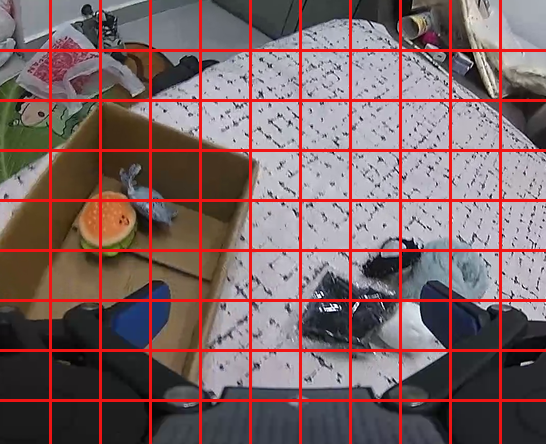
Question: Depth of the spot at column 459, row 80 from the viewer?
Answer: I'd say 30.2 in.

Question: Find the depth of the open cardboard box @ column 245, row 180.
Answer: Its depth is about 12.7 in.

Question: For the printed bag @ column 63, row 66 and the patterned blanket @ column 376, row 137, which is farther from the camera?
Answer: Farther: the printed bag

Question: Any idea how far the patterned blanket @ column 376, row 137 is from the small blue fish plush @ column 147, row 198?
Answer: ~12.7 in

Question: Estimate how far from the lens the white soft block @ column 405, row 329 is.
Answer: Somewhere near 12.4 in.

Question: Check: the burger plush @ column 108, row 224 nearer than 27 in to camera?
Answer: yes

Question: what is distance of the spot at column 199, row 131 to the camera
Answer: 17.3 in.

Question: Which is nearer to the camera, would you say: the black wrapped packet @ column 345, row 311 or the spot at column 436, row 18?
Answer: Should be the black wrapped packet @ column 345, row 311.

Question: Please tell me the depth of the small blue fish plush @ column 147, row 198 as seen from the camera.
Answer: Maybe 12.9 in.

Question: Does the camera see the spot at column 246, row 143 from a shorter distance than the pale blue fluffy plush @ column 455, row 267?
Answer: no

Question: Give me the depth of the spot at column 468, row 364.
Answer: Estimated at 2.7 in.

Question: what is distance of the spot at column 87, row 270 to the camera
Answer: Maybe 12.2 in.

